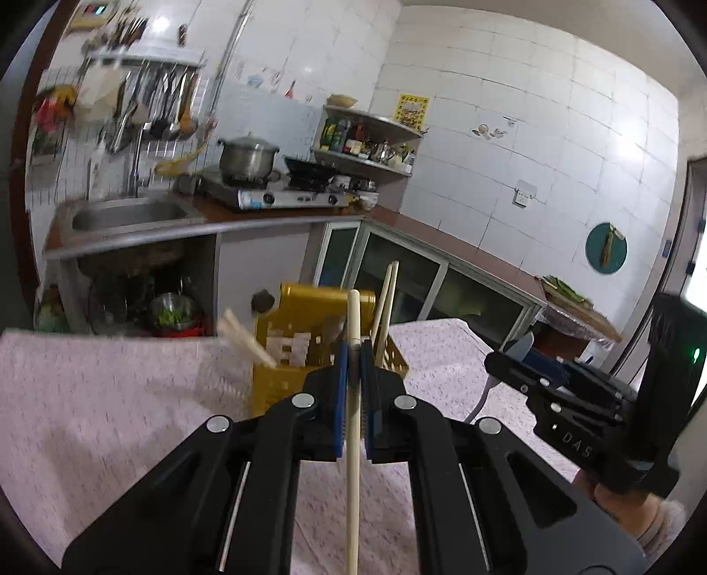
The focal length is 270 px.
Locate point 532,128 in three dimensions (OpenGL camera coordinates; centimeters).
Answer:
(119.7, 102.8, -131.6)

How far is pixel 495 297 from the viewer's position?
1264 millimetres

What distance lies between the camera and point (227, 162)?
973 millimetres

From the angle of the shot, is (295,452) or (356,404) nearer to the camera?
(295,452)

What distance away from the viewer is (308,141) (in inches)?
65.60

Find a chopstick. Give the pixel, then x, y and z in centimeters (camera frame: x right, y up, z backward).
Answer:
(352,442), at (0.0, -7.1, -10.6)

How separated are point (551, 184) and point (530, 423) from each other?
64.55 inches

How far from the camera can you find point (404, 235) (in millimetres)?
1424

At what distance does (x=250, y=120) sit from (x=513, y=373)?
159.3 cm

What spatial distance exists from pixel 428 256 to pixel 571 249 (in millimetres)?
1040

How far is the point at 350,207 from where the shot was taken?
5.341 feet

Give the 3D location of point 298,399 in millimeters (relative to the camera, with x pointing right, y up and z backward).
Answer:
(-17, -37, -79)

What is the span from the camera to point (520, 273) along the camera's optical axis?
4.849 ft

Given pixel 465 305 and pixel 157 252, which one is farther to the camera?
pixel 465 305

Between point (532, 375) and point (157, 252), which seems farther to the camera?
point (157, 252)

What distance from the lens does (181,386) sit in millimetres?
282

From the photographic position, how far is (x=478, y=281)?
125.3 cm

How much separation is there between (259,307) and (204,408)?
1028 mm
